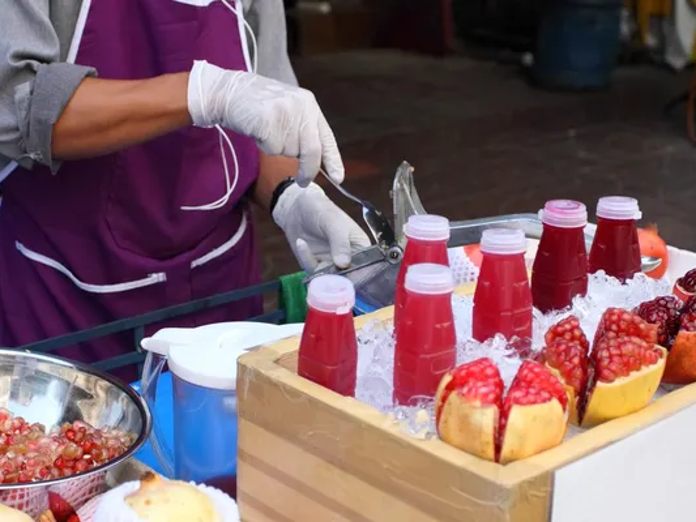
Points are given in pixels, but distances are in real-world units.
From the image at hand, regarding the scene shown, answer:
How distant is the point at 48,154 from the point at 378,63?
25.2 ft

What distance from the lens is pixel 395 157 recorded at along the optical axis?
264 inches

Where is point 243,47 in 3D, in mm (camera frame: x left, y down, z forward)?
(215, -439, 2164)

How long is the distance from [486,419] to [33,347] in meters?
0.83

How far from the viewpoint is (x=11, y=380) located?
5.03 ft

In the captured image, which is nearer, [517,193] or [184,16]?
[184,16]

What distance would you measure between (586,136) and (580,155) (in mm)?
583

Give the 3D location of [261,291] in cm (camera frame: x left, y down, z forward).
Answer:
(16, 6, 196)

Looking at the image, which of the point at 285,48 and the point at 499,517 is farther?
the point at 285,48

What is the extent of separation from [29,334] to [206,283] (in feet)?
1.22

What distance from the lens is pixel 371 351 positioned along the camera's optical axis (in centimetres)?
133

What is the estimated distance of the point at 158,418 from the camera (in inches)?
65.8

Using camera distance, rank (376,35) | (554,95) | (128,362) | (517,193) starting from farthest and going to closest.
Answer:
(376,35) → (554,95) → (517,193) → (128,362)

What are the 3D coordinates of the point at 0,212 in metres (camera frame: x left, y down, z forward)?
(0.71, -0.10, 2.16)

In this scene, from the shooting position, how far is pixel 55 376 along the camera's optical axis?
1527 mm

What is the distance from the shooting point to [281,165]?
230 centimetres

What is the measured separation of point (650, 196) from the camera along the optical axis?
6.15 metres

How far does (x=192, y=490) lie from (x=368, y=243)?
848 millimetres

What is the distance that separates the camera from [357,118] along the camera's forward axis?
7.48 metres

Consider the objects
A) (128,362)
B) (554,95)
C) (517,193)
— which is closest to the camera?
(128,362)

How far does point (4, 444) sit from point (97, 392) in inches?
6.7

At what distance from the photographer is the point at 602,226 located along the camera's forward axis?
1529 millimetres

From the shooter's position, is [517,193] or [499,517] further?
[517,193]
